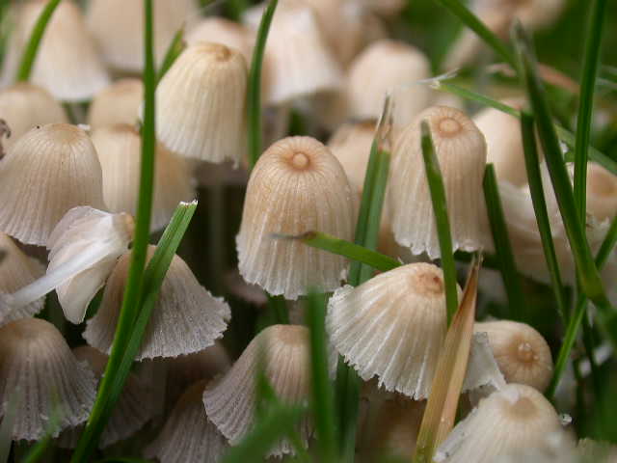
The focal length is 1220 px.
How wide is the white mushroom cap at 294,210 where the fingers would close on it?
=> 1 cm.
